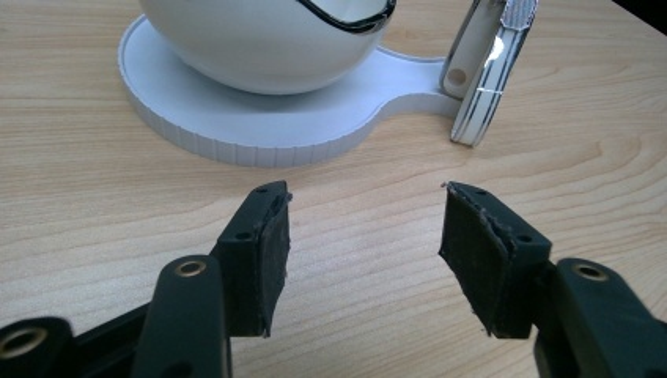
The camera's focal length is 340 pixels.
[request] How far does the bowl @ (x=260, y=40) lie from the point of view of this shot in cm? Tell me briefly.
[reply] Approximately 14.5 centimetres.
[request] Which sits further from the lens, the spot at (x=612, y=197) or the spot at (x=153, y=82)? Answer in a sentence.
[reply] I think the spot at (x=612, y=197).
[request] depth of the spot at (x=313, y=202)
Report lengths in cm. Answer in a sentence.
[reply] I'd estimate 17.9 centimetres.
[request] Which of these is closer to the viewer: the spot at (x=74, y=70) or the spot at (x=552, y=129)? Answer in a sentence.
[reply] The spot at (x=74, y=70) is closest.
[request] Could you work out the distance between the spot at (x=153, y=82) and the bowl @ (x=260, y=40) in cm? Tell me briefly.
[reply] Close to 8.2 centimetres.
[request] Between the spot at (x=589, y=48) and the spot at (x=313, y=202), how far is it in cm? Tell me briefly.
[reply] Estimated: 40.3 centimetres.
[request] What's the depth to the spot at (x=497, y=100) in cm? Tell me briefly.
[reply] About 20.8 centimetres.
